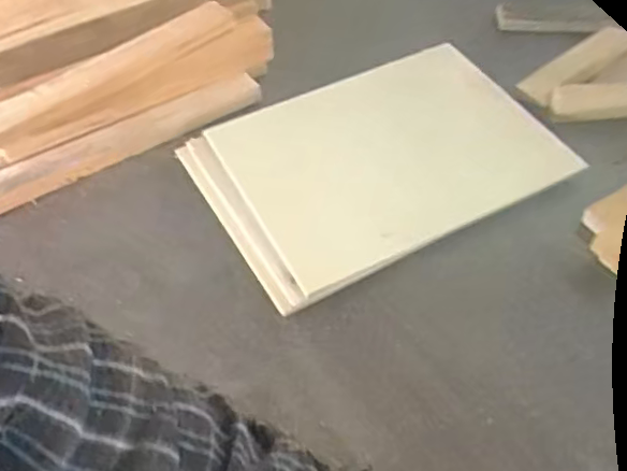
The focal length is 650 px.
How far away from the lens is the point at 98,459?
0.737 feet

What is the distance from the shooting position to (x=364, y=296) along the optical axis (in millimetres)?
557

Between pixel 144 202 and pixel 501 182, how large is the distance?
0.34m

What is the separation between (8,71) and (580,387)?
611 millimetres

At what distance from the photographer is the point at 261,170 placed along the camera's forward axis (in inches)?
25.29

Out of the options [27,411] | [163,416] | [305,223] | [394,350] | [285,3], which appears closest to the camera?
[27,411]

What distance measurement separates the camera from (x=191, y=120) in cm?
69.2

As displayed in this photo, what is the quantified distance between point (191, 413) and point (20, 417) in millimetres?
70

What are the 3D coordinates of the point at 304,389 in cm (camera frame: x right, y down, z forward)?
(-0.7, 11.9, 50.5)

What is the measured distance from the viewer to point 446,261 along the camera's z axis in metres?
0.58

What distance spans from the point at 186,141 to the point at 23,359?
488 mm

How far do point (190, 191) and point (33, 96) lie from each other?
0.557 ft

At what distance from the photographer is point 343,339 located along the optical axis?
527mm

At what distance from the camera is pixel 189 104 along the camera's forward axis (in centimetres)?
69.7

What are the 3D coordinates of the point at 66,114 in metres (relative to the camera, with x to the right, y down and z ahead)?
(-0.238, -0.116, 0.629)

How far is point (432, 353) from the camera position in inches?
20.39

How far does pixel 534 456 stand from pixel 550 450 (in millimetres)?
13

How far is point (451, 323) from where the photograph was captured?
0.53 m

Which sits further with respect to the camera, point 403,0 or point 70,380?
point 403,0

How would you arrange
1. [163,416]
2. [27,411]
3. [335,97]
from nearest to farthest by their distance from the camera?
1. [27,411]
2. [163,416]
3. [335,97]

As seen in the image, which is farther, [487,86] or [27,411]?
[487,86]

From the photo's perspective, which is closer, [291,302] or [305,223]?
[291,302]

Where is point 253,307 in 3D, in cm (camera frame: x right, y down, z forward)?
(-5.0, 6.0, 54.8)
